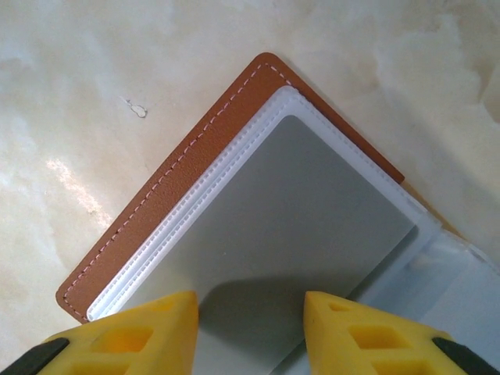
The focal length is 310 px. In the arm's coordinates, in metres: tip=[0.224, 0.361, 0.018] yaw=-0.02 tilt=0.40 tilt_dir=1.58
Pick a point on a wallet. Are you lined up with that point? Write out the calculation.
Wallet: pixel (289, 212)
Spot straight below the gripper: (252, 303)
Gap right in the image: about 0.011 m
Gap up in the image: about 0.029 m
Image right, in the arm's axes = (cos(yaw), sin(yaw)) = (cos(-0.02), sin(-0.02)) = (1.000, -0.020)
Image up, in the arm's axes = (-sin(yaw), cos(yaw)) = (0.020, 1.000)
Move = gap right * image right + gap up * image up = 0.011 * (1.000, -0.020) + 0.029 * (0.020, 1.000) = (0.012, 0.029) m
New position = tip + move = (0.224, 0.361) + (0.012, 0.029) = (0.236, 0.390) m
Distance to move = sqrt(0.012^2 + 0.029^2) = 0.031 m
Lined up (within 0.02 m)? 0.031 >= 0.02, so no
